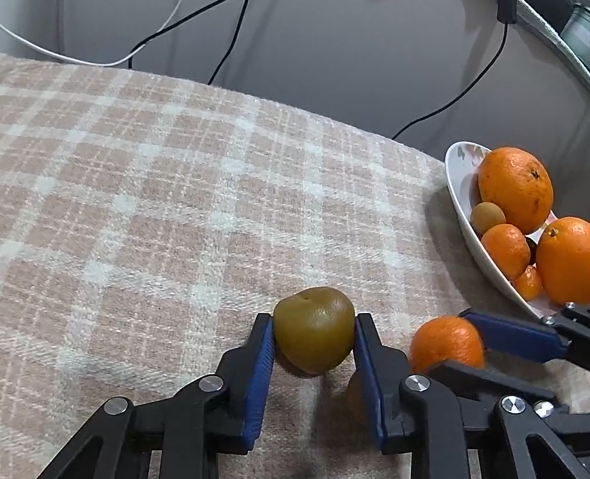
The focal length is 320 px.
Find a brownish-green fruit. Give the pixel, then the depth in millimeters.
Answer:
(315, 329), 107 millimeters

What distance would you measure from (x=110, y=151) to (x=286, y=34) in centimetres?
25.5

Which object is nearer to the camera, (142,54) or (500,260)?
(500,260)

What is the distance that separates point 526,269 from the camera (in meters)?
0.186

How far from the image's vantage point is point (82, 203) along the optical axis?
0.127 m

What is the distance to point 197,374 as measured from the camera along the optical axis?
11.0 cm

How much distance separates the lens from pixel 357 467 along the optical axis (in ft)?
0.346

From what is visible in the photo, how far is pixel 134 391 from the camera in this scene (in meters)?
0.097

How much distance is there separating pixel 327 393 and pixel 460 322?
65mm

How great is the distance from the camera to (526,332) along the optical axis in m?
0.115

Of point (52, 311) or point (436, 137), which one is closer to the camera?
point (52, 311)

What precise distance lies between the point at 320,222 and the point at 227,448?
0.125m

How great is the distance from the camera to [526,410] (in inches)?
2.24

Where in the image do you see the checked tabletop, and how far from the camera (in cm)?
(111, 185), 13.8 cm

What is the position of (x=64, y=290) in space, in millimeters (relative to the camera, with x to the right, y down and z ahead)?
(-94, 21, 105)

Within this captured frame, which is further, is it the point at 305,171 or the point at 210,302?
the point at 305,171

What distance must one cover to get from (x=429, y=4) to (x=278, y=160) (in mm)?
272

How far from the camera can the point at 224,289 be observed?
132 millimetres

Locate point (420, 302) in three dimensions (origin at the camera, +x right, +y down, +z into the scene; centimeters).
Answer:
(6.9, 3.5, 16.6)
